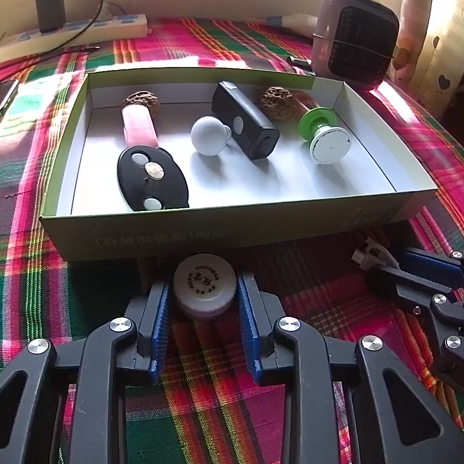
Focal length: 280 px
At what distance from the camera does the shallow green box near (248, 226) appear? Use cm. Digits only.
12.4

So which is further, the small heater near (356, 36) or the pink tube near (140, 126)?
small heater

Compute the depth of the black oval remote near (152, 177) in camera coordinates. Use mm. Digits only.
129

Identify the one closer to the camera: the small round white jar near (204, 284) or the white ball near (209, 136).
small round white jar

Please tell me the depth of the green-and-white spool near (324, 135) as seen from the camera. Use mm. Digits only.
172

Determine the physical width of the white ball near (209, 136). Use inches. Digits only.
1.0

